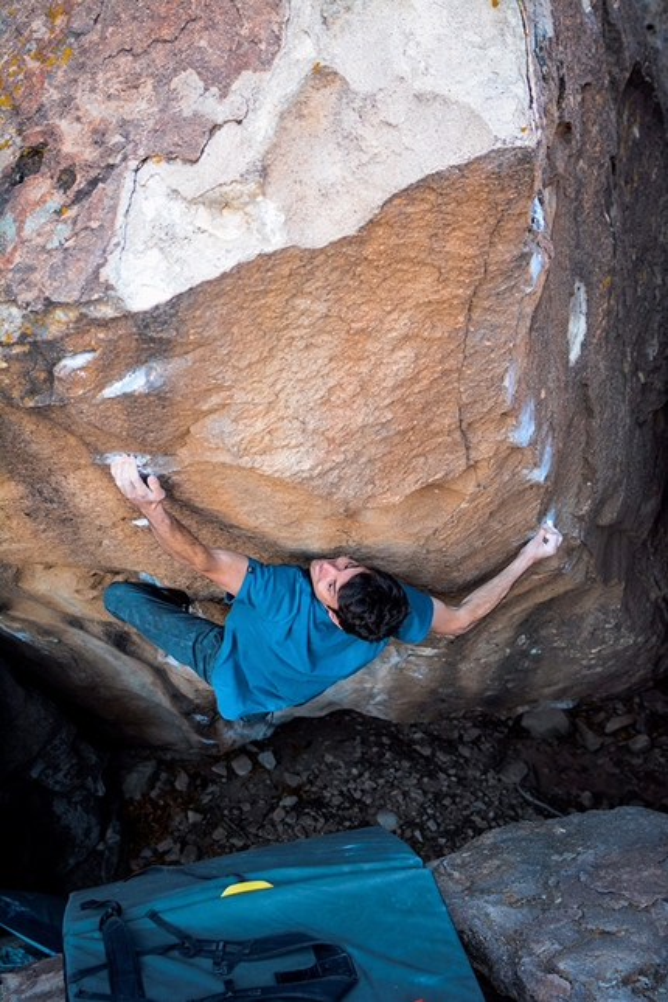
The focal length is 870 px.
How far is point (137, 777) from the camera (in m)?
3.654
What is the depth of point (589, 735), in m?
3.750
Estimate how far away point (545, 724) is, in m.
3.754
